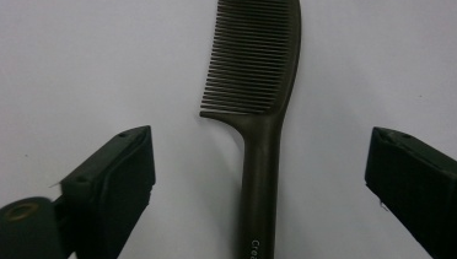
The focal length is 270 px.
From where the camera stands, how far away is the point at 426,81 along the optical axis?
162mm

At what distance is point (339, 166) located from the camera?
5.95 inches

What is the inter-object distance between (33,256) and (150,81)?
0.11 meters

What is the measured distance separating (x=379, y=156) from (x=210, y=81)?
9.5 cm

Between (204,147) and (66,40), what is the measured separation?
0.10 meters

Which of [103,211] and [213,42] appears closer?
[103,211]

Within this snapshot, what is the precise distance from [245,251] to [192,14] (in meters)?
0.13

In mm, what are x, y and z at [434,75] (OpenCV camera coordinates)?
(131, -34, 163)

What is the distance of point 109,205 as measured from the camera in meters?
0.07

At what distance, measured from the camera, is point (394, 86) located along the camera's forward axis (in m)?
0.16

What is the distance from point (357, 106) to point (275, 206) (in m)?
0.08

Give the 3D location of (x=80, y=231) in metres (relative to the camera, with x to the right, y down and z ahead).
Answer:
(-0.035, 0.024, 0.065)

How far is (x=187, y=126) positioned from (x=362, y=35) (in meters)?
0.12

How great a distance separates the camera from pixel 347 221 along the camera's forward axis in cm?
14.7

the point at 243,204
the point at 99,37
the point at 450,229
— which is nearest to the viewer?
the point at 450,229

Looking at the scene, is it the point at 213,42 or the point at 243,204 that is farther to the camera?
the point at 213,42

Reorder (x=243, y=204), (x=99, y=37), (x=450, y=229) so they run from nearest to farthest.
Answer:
(x=450, y=229) < (x=243, y=204) < (x=99, y=37)

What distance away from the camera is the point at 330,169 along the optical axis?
0.494 ft

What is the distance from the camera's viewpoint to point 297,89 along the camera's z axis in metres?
0.16

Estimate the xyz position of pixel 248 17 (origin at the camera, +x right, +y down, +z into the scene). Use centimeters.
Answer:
(1.2, -6.6, 15.5)

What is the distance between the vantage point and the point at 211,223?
0.14 meters

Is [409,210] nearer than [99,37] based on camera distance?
Yes

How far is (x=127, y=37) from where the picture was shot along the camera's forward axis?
0.15m
